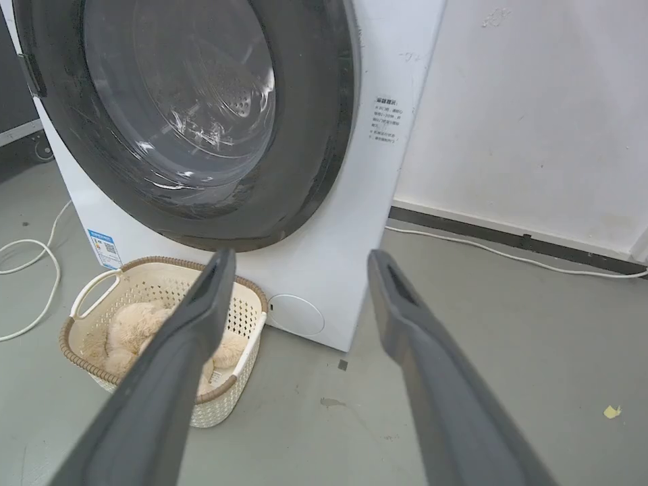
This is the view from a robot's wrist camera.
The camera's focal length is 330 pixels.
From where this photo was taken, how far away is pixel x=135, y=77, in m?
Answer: 0.468 meters
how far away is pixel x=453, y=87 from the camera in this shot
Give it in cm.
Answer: 80.9 centimeters
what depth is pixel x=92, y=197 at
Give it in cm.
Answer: 59.5 centimeters
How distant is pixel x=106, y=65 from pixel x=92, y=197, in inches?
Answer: 10.2 inches
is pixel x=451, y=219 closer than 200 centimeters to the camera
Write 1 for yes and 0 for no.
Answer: 1
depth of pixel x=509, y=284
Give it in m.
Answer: 0.890 meters
